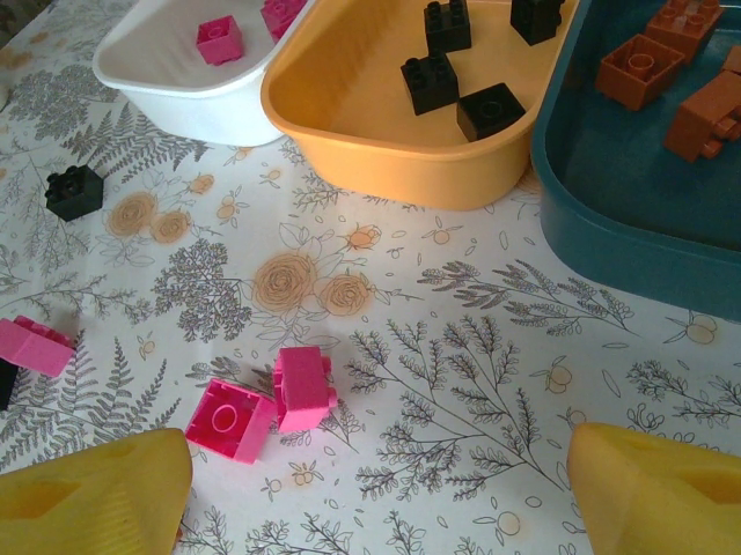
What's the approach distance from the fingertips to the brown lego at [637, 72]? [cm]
21.0 centimeters
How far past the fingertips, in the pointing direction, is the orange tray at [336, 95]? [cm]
27.8 centimeters
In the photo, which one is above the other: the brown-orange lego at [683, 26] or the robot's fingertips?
The brown-orange lego at [683, 26]
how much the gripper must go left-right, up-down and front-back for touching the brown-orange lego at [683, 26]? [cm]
18.6 centimeters to the right, 9.5 centimeters up, 23.5 centimeters forward
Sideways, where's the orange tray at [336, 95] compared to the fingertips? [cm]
2.6 centimeters to the left
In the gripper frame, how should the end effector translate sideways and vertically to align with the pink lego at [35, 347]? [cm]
19.8 centimeters to the left, 7.6 centimeters down
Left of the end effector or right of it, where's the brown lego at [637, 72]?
Right
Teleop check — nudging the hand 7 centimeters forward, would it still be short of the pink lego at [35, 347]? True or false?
True
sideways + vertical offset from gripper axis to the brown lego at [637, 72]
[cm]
15.1 centimeters to the right, 7.0 centimeters up
